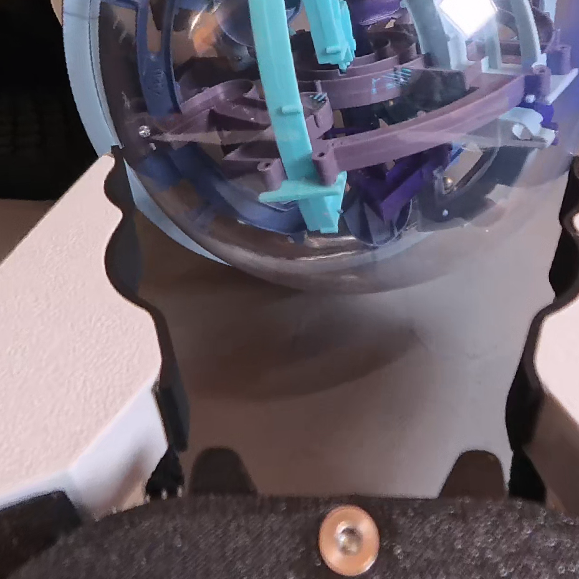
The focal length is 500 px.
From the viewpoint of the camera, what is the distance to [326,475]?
175 mm

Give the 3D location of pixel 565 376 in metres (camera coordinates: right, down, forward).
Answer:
(0.039, 0.011, 0.070)

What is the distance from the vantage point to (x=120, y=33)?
0.13 m

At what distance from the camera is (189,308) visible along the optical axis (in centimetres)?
22.9

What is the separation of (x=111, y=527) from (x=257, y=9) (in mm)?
92

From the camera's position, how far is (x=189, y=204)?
0.454ft

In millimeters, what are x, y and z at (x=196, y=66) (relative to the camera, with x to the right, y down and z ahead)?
(-23, -58, 123)

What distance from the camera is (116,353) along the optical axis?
0.263ft

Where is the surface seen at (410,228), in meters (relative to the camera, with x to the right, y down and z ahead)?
(0.032, -0.017, 0.127)

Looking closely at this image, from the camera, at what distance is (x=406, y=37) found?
0.11m

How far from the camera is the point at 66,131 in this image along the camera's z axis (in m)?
0.30

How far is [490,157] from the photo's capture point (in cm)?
11.6

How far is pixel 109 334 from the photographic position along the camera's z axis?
0.08 metres
